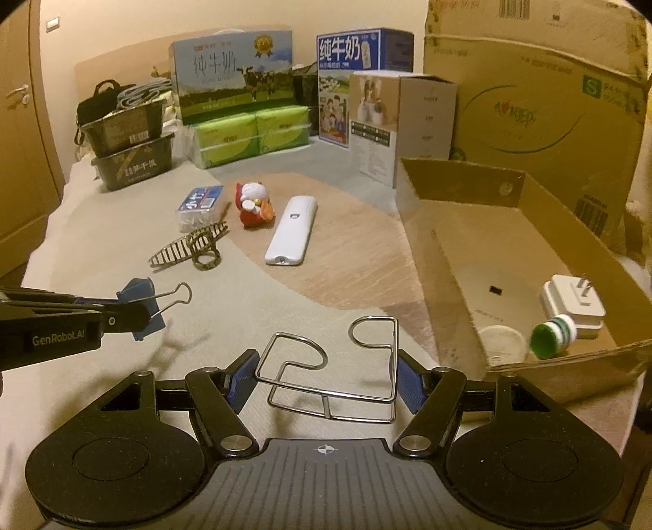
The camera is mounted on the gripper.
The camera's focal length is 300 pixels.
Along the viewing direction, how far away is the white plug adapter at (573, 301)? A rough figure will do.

0.21 meters

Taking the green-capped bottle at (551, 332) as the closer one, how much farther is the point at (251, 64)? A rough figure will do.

0.34 meters

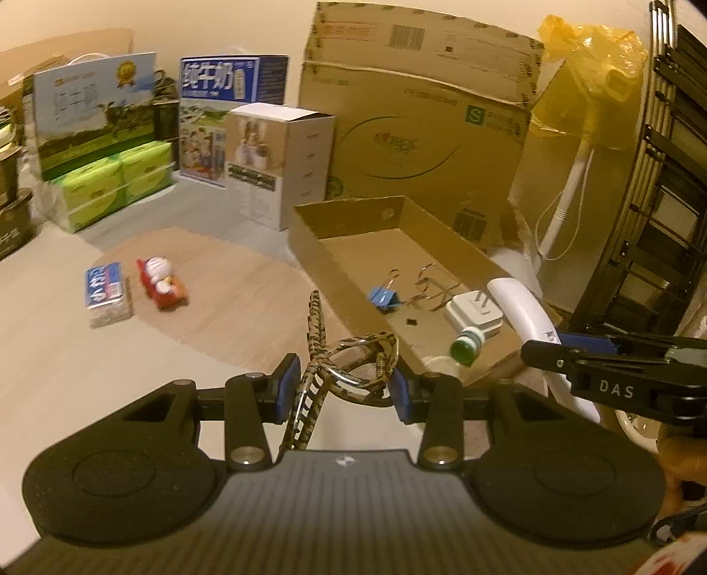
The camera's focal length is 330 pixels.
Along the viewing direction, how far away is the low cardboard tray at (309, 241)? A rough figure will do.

0.41 meters

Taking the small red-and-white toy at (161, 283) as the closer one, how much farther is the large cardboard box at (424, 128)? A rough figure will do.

0.15 meters

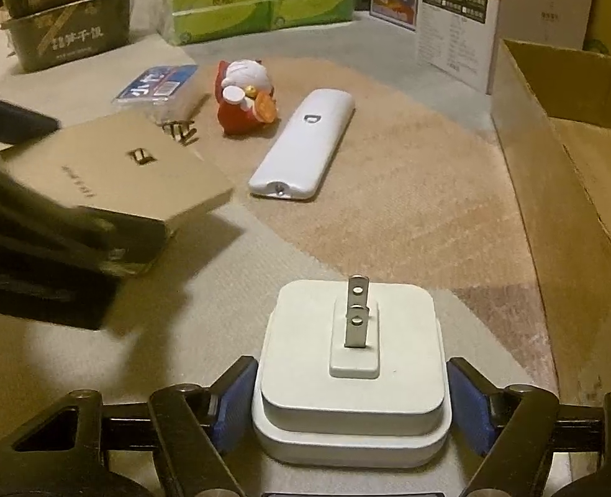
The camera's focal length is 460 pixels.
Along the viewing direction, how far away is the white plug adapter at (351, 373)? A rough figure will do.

0.12 meters

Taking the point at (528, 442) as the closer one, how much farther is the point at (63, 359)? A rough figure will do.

0.10 meters

